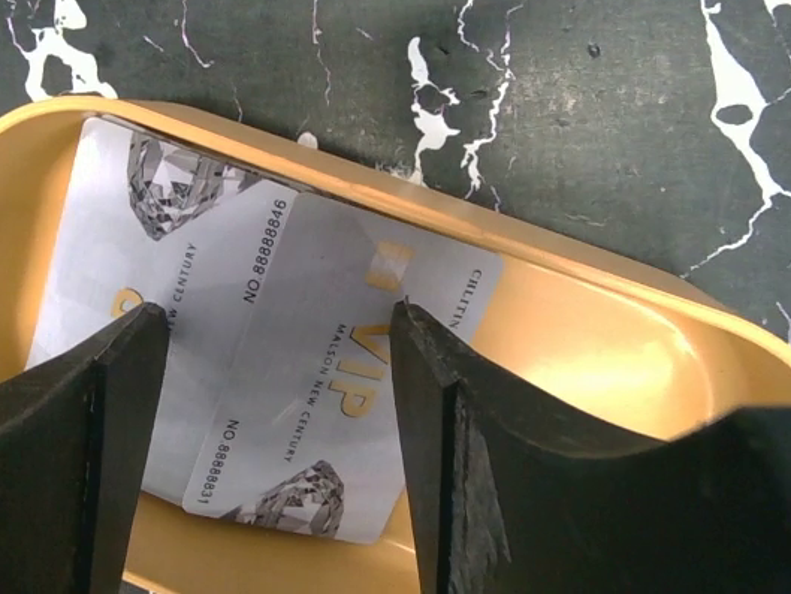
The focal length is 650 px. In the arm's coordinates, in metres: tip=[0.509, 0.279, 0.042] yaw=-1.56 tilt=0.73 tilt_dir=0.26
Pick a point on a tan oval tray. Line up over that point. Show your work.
Tan oval tray: pixel (631, 355)
Going straight down, the gripper lands at: (277, 315)
Error right in the picture ≈ 0.082 m
Error up in the picture ≈ -0.011 m
Picture right, in the arm's axes = (cos(yaw), sin(yaw)) = (cos(-1.56), sin(-1.56)) = (0.011, -1.000)
Picture up, in the arm's axes = (-sin(yaw), cos(yaw)) = (1.000, 0.011)
Move = error right * picture right + error up * picture up = 0.082 * (0.011, -1.000) + (-0.011) * (1.000, 0.011) = (-0.010, -0.082) m
Target = tip + move = (0.509, 0.279) + (-0.010, -0.082) = (0.499, 0.197) m
Distance to move = sqrt((-0.010)^2 + (-0.082)^2) = 0.083 m
Lined up before moving (within 0.02 m)? 0.083 >= 0.02, so no
